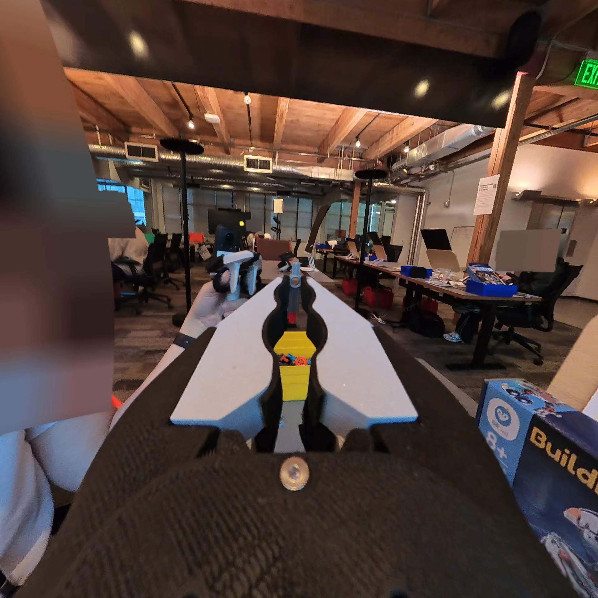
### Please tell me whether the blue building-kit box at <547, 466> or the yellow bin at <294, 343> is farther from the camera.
the yellow bin

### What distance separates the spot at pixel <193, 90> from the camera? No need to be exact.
4.4m

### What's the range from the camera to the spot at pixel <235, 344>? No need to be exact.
0.1m

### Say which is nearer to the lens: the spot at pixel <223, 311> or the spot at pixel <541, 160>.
the spot at pixel <223, 311>

